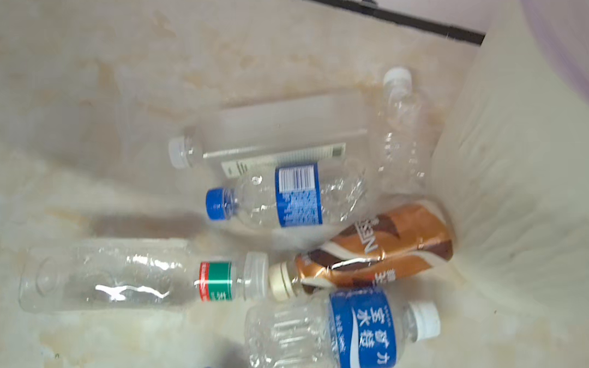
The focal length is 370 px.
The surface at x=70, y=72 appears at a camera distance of 47.4 cm.
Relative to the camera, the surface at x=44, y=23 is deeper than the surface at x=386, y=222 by 18.4 cm.
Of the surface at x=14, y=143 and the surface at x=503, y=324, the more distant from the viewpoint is the surface at x=14, y=143.
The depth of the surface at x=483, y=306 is 34.3 cm.
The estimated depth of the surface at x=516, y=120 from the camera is 19.8 cm.
